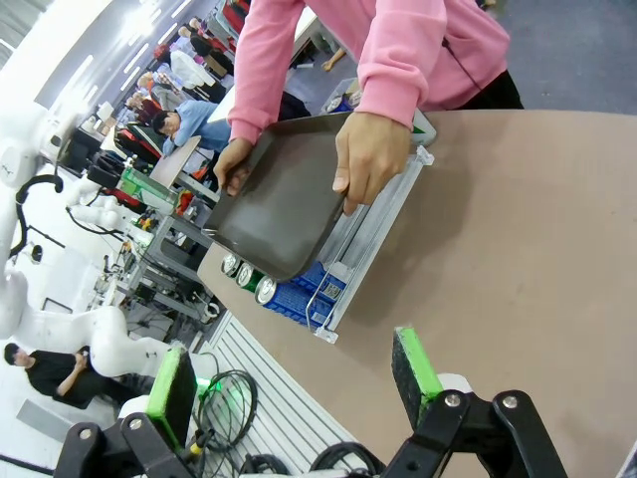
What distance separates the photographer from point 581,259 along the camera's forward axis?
1.177 ft

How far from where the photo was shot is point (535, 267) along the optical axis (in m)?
0.403

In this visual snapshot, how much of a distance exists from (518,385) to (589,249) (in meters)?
0.188

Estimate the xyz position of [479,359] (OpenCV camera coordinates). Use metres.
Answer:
(0.207, 0.137, 0.407)

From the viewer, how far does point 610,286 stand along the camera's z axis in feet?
1.053

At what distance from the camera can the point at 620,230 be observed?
1.075 ft

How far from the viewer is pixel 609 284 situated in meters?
0.323

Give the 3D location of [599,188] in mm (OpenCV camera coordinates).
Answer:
(372, -80, 363)

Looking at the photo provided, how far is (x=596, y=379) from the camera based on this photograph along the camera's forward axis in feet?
0.961

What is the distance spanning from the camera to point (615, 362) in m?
0.282

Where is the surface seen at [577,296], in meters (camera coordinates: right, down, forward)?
(0.314, 0.054, 0.349)

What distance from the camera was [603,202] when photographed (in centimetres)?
35.4

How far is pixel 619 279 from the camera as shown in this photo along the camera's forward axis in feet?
1.030
